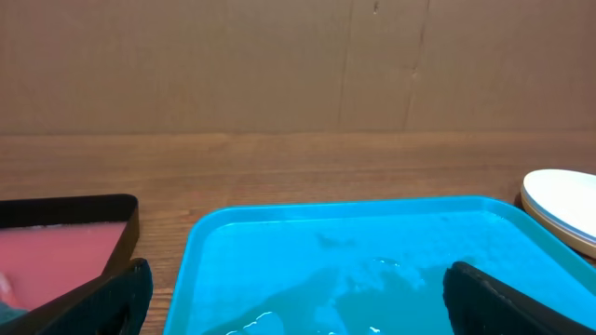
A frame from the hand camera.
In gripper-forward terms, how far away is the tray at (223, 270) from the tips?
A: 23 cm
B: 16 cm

B

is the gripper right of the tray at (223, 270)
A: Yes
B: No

A

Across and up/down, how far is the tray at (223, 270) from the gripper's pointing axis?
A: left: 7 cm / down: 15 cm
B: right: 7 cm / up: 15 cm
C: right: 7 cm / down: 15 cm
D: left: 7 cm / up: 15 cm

A

